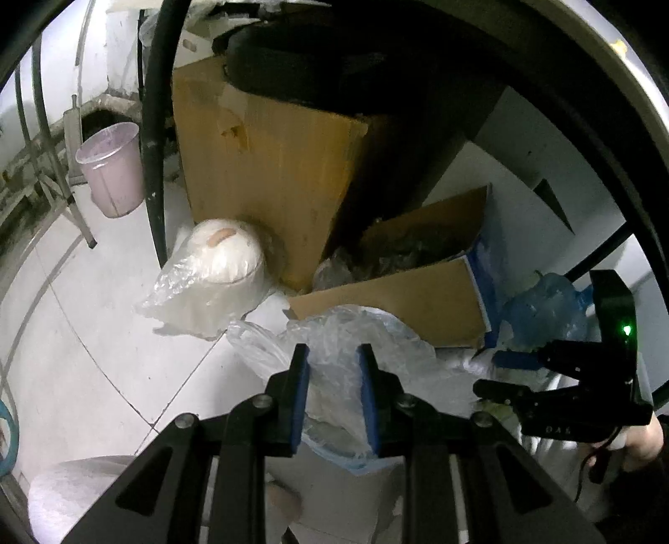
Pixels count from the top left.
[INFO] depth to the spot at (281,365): 14.7cm.
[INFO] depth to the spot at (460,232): 49.5cm.
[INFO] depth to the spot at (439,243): 51.2cm.
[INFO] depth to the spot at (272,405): 7.6cm.
